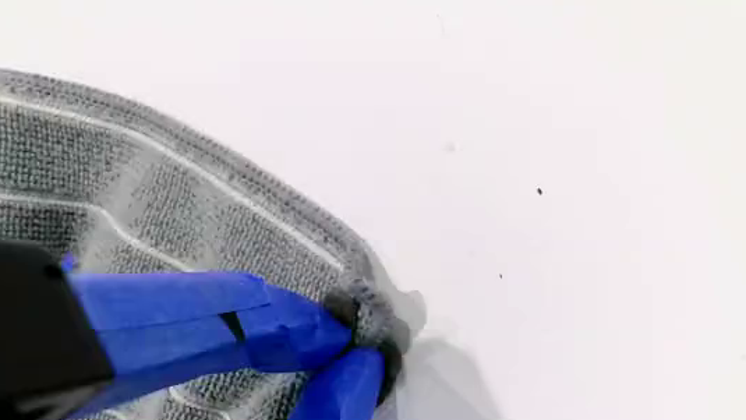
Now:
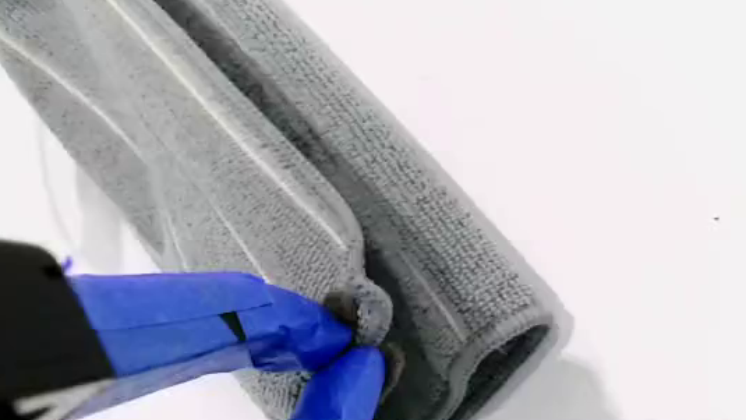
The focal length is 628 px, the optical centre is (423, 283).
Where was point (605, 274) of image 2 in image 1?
out of view
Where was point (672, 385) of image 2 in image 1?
out of view
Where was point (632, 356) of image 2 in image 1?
out of view
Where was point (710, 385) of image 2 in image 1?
out of view
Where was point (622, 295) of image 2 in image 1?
out of view
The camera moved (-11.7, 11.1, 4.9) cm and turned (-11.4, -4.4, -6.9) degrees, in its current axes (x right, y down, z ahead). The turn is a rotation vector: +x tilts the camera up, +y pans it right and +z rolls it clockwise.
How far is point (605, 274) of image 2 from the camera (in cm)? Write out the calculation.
Match in image 1: out of view, so can't triangulate
Estimated depth ≈ 17.0 cm
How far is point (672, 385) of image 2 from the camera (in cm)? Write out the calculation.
Match in image 1: out of view, so can't triangulate
Estimated depth ≈ 16.4 cm
